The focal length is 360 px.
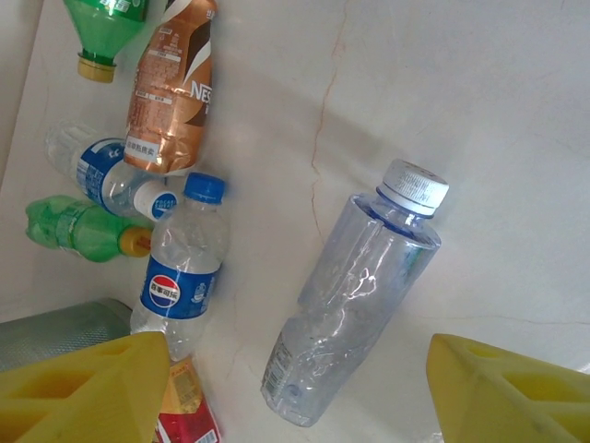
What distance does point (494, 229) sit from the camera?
0.20 meters

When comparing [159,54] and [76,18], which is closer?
[159,54]

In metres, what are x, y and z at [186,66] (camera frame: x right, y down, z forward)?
(-0.077, -0.111, 0.260)

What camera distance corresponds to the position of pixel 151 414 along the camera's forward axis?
0.282ft

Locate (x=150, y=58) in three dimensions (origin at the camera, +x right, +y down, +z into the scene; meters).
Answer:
(-0.103, -0.117, 0.259)

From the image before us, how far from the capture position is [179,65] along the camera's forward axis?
0.26 m

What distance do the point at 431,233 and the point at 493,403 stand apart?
0.14 meters

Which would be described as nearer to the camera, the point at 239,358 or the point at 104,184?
the point at 104,184

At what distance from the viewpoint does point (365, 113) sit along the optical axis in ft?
0.75

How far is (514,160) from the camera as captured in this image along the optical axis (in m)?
0.18

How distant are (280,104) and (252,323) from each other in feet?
0.59

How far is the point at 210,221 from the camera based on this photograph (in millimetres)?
293

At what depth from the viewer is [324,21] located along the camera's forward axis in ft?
0.77

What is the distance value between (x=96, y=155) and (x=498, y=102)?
0.30m

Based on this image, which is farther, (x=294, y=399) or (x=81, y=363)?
(x=294, y=399)

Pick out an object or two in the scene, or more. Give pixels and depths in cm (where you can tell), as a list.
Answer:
- Pepsi bottle (180,268): 27.7 cm
- clear bottle (355,295)

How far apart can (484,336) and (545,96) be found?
0.428 ft

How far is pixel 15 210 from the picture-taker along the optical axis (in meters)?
0.58
